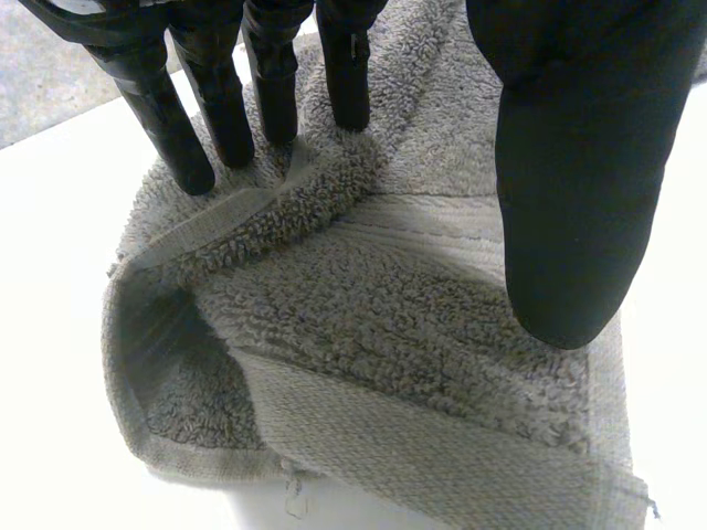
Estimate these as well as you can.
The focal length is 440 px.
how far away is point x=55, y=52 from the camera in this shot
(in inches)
about 22.6 inches
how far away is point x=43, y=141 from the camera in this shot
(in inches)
about 22.5 inches
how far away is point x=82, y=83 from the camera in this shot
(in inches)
about 23.7 inches
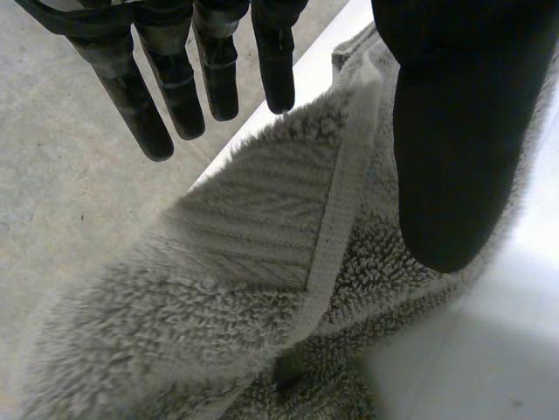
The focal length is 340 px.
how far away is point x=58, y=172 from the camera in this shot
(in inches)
about 20.4 inches
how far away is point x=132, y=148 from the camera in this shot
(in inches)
about 22.4 inches
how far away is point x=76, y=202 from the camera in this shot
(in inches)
about 21.0 inches
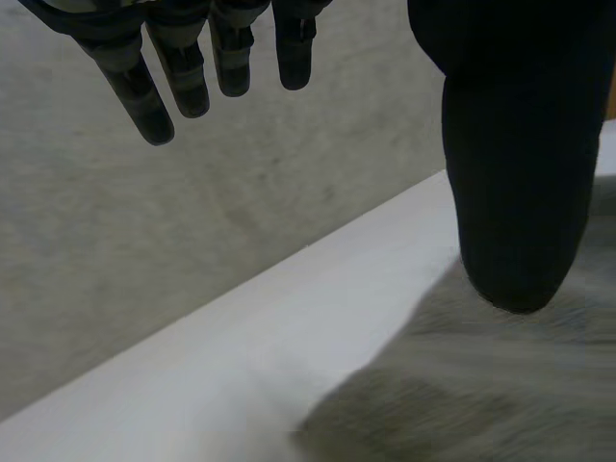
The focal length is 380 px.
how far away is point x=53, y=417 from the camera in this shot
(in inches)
about 17.5 inches
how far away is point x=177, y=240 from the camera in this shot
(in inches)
about 23.9 inches
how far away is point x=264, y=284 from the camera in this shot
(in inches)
about 23.6 inches
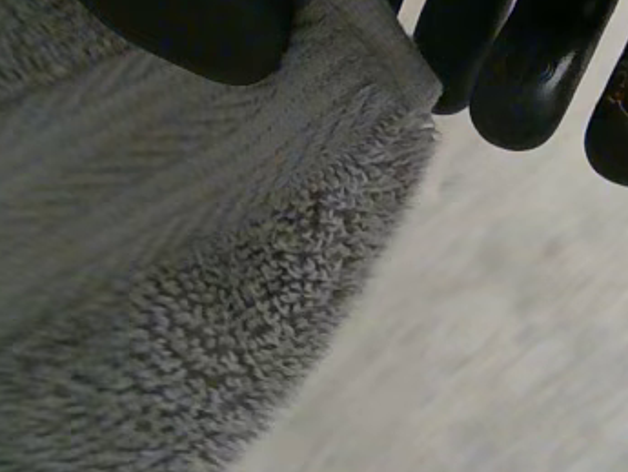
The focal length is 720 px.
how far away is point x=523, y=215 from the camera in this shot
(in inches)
about 23.6 inches
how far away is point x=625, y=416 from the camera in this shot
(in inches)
about 24.0 inches
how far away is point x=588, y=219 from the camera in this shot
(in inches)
about 23.9 inches
